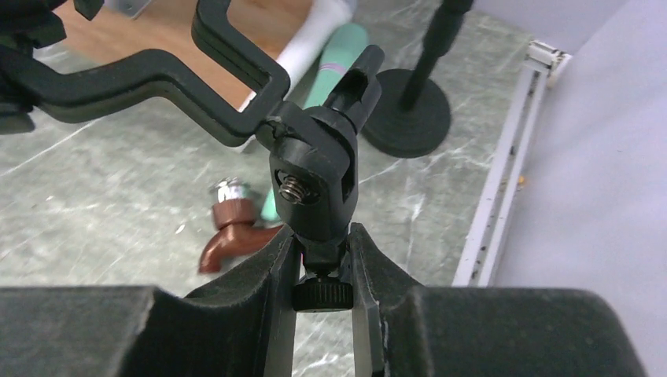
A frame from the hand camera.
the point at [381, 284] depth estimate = 79 millimeters
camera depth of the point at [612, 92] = 325 millimeters
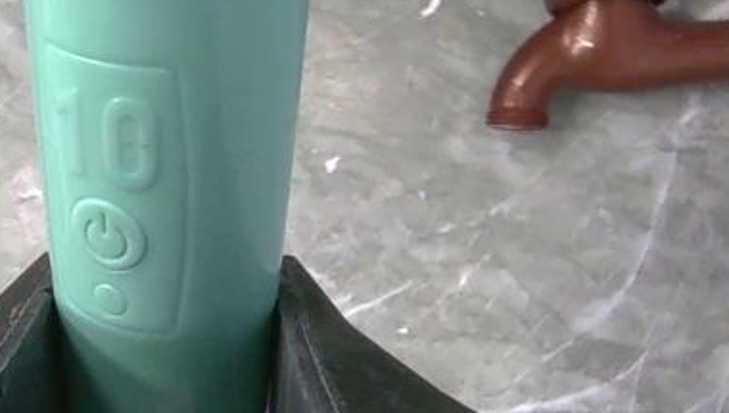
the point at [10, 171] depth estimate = 346 millimeters
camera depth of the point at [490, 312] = 299 millimeters
